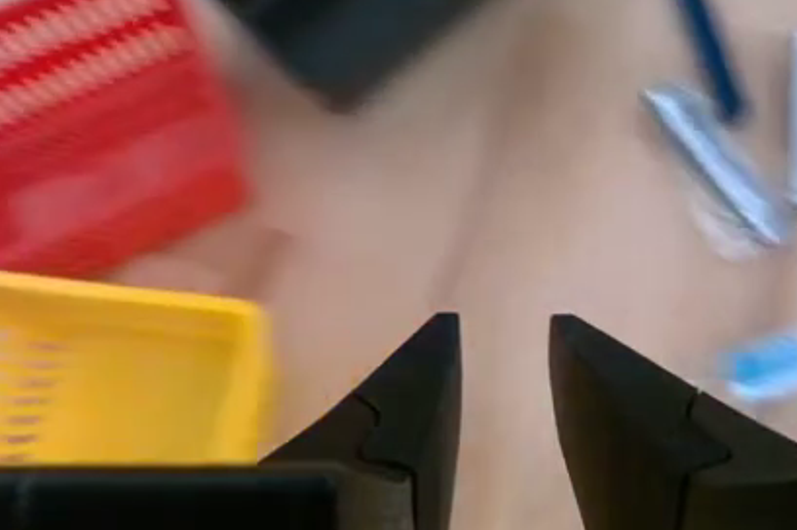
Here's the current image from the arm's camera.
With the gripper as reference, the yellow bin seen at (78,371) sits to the left.
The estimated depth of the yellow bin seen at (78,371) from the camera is 25.4 cm.
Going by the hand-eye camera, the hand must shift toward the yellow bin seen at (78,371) down.
